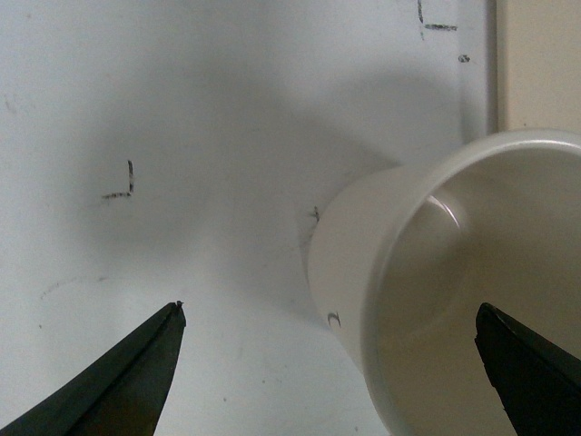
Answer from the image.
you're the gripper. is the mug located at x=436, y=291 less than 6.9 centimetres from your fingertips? No.
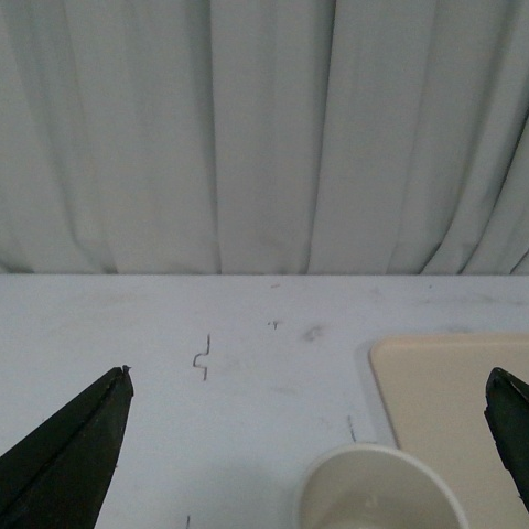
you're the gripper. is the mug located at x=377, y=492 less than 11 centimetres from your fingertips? No.
